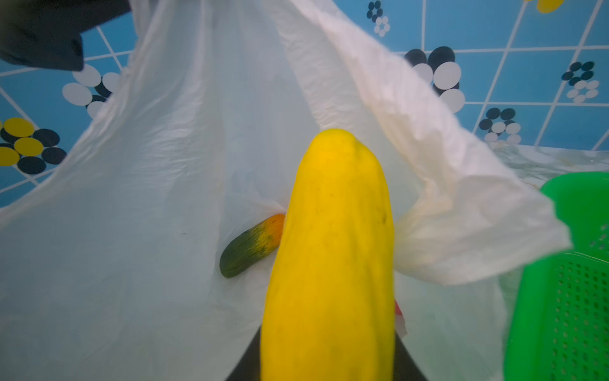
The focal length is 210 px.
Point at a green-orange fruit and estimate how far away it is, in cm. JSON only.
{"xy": [257, 242], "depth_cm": 34.0}
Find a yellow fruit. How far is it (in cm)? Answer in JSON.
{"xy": [337, 307], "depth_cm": 5.4}
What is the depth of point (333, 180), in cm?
7.0
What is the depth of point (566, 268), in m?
0.259
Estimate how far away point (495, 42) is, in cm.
41.3
